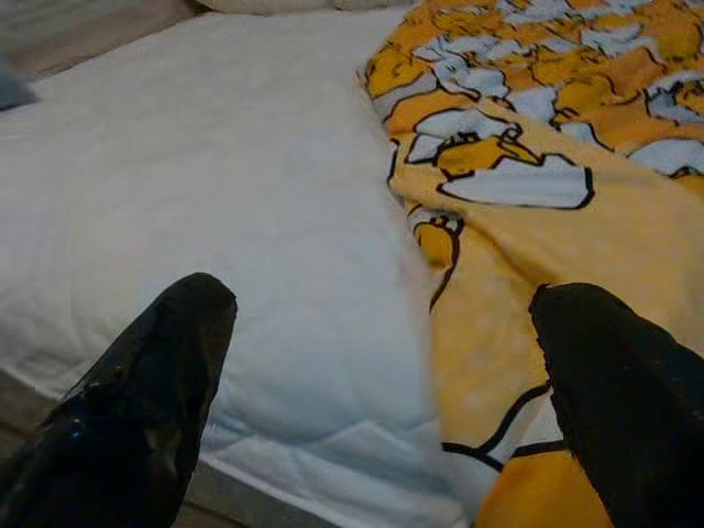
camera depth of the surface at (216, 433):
369 millimetres
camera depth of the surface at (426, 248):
374 millimetres
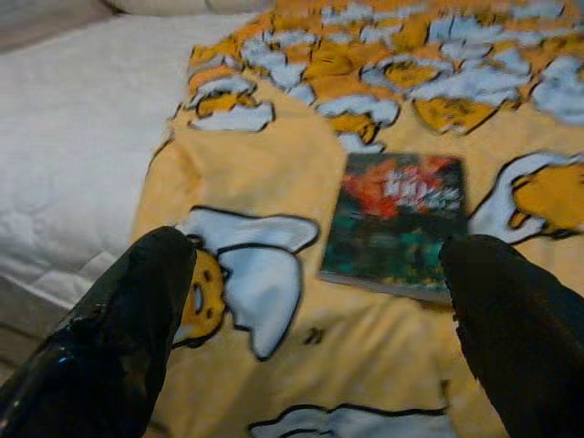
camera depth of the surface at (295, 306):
343 millimetres
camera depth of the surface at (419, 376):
314 millimetres
